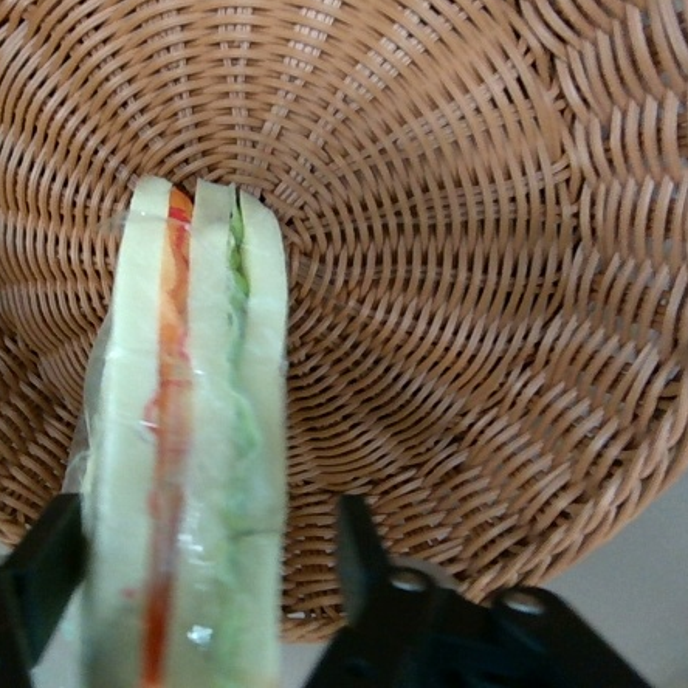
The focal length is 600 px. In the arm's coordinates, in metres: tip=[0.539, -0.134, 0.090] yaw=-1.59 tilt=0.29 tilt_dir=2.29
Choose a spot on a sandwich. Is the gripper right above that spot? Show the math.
Sandwich: at (202, 411)
Where the gripper would land: (213, 516)
Error right in the image ≈ -0.005 m
Error up in the image ≈ 0.028 m
Image right, in the arm's axes = (cos(yaw), sin(yaw)) = (cos(-1.59), sin(-1.59)) = (-0.019, -1.000)
Image up, in the arm's axes = (-sin(yaw), cos(yaw)) = (1.000, -0.019)
Move = error right × image right + error up × image up = -0.005 × (-0.019, -1.000) + 0.028 × (1.000, -0.019) = (0.028, 0.004) m
New position = tip + move = (0.539, -0.134) + (0.028, 0.004) = (0.567, -0.130) m
Distance to move = √(0.028² + 0.004²) = 0.028 m
Lined up (within 0.02 m)? 0.028 ≥ 0.02, so no
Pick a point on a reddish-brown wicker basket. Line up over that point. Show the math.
Reddish-brown wicker basket: at (502, 253)
Where the gripper would land: (213, 516)
Error right in the image ≈ 0.078 m
Error up in the image ≈ 0.058 m
Image right, in the arm's axes = (cos(yaw), sin(yaw)) = (cos(-1.59), sin(-1.59)) = (-0.019, -1.000)
Image up, in the arm's axes = (-sin(yaw), cos(yaw)) = (1.000, -0.019)
Move = error right × image right + error up × image up = 0.078 × (-0.019, -1.000) + 0.058 × (1.000, -0.019) = (0.057, -0.079) m
New position = tip + move = (0.539, -0.134) + (0.057, -0.079) = (0.596, -0.213) m
Distance to move = √(0.057² + (-0.079)²) = 0.097 m
Lined up before moving (within 0.02 m)? 0.097 ≥ 0.02, so no
